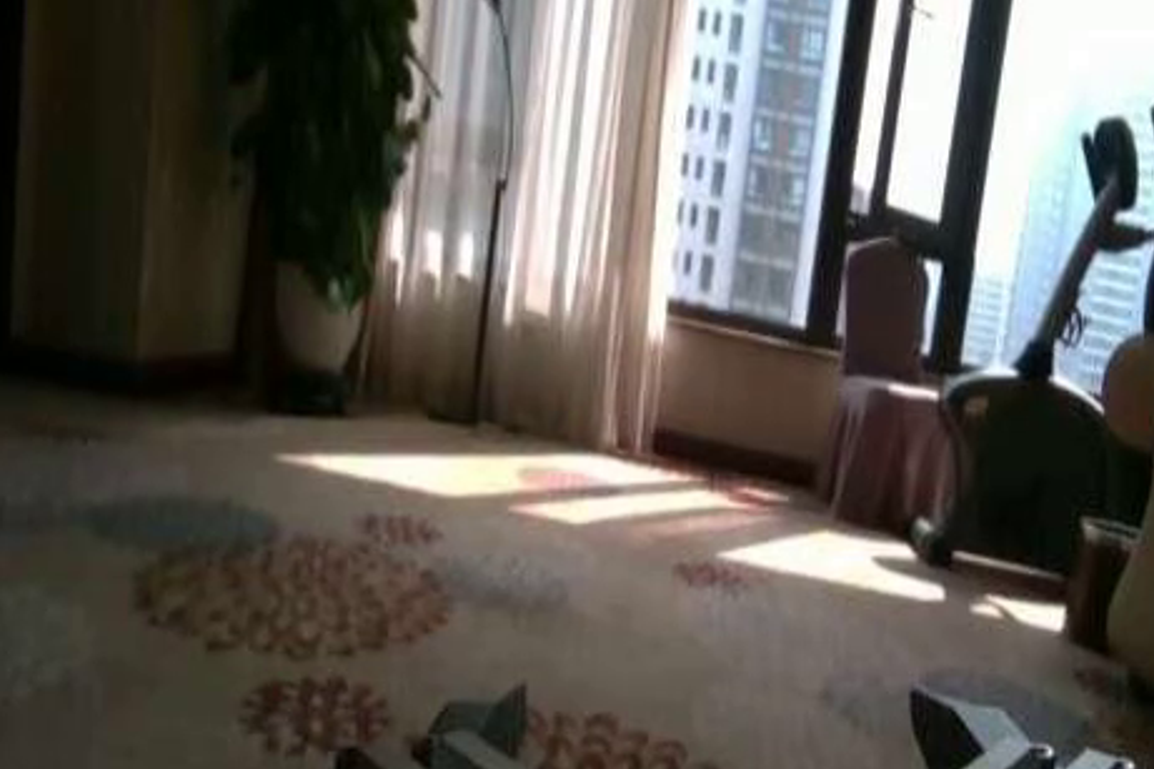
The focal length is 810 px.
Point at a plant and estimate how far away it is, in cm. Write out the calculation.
Position in the image: (321, 23)
Edge pixels: (230, 77), (417, 57)
Size in the image = sqrt((417 - 230)**2 + (77 - 57)**2) = 188 px
Real size ~ 64.6 cm
Distance = focal length * real size / size in the image = 810 * 64.6 / 188 = 278.3 cm
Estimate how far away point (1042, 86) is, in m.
3.71
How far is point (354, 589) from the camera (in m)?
1.63
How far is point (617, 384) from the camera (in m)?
3.61
